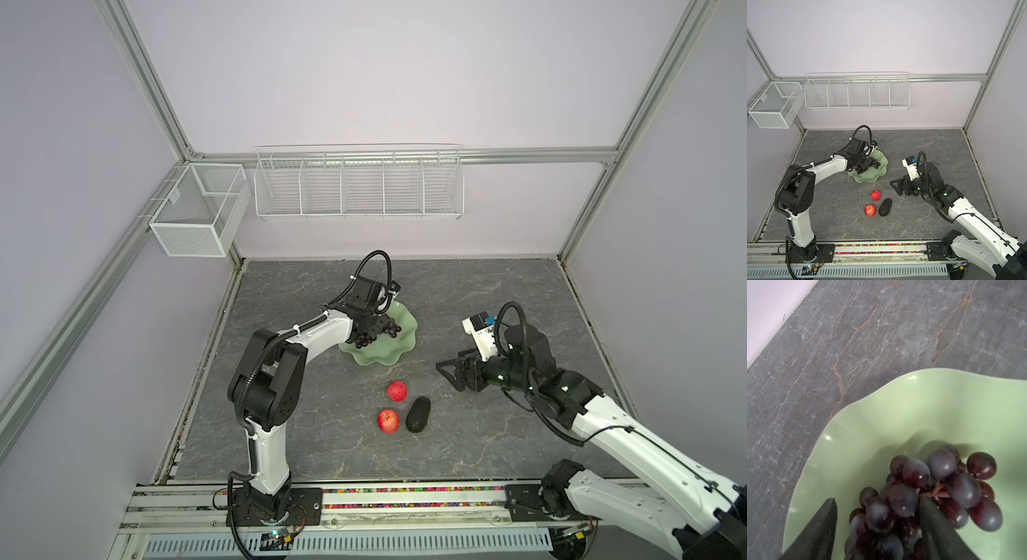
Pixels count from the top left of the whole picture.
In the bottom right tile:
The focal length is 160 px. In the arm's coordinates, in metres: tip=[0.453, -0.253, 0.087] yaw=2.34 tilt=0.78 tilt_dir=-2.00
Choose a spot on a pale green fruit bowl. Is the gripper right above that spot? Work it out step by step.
Pale green fruit bowl: pixel (963, 406)
Where the gripper would land: (875, 505)
Gap right in the image ≈ 0.058 m
Gap up in the image ≈ 0.059 m
Image right, in the arm's axes = (cos(yaw), sin(yaw)) = (cos(2.34), sin(2.34)) = (-0.696, 0.718)
Image up, in the arm's axes = (-sin(yaw), cos(yaw)) = (-0.718, -0.696)
Move = gap right × image right + gap up × image up = 0.058 × (-0.696, 0.718) + 0.059 × (-0.718, -0.696) = (-0.083, 0.001) m
New position = tip + move = (0.453, -0.253) + (-0.083, 0.001) = (0.370, -0.252) m
Length of the move = √((-0.083)² + 0.001²) = 0.083 m
Lined up (within 0.02 m)? 0.083 ≥ 0.02, so no
